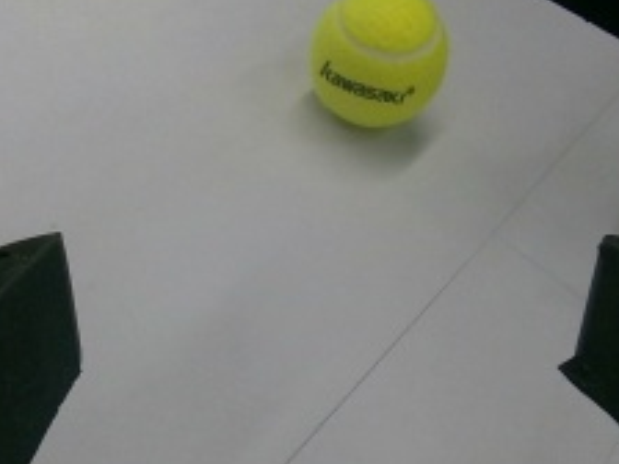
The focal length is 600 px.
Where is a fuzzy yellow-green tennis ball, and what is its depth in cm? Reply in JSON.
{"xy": [382, 40], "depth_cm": 26.6}
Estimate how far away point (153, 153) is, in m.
0.276
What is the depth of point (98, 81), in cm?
29.6
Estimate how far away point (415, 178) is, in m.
0.303
